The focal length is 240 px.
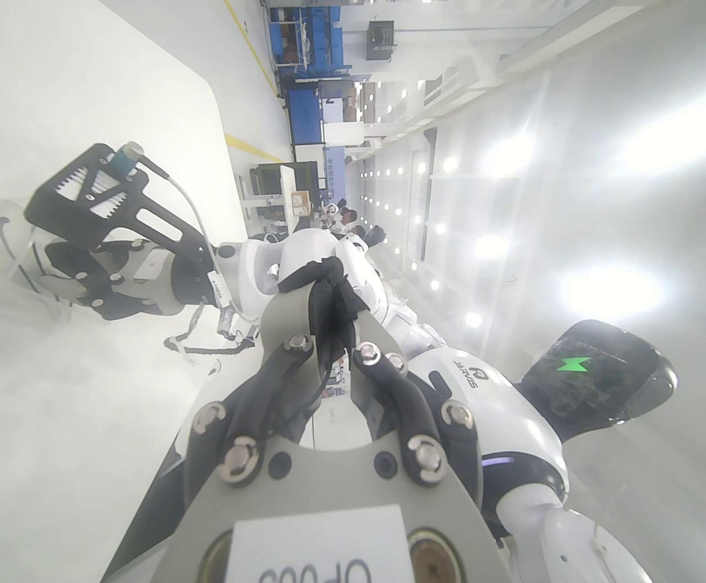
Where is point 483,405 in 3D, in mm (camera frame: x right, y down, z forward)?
(254, 204, 433)

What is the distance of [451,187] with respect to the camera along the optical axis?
530.3 cm

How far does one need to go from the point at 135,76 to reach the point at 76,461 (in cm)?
53.1

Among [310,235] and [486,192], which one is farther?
[486,192]

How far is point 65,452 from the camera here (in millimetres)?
247

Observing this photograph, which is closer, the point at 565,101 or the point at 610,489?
the point at 610,489

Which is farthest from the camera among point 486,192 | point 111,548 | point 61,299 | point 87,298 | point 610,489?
point 486,192

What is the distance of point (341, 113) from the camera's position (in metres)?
5.67

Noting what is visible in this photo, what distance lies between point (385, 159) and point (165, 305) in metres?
7.18

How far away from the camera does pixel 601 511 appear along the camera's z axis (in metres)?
3.02

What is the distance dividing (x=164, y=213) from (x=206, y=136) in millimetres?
560

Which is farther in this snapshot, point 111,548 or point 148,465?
point 148,465

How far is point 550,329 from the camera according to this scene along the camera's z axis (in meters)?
3.87

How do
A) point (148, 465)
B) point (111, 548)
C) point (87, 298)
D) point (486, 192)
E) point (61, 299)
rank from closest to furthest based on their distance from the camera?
1. point (87, 298)
2. point (61, 299)
3. point (111, 548)
4. point (148, 465)
5. point (486, 192)

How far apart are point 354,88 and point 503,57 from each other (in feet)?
9.40

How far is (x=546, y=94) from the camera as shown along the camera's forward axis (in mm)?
3610

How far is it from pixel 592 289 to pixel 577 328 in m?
4.08

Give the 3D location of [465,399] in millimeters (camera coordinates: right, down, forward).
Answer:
(226, 196, 440)

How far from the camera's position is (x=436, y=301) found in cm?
600.3

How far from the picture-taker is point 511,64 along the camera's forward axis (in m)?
3.92

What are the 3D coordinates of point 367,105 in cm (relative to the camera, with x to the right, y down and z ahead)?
(67.0, -439.1, 586.5)

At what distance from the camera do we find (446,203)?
5457 mm

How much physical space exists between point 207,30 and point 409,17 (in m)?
3.75
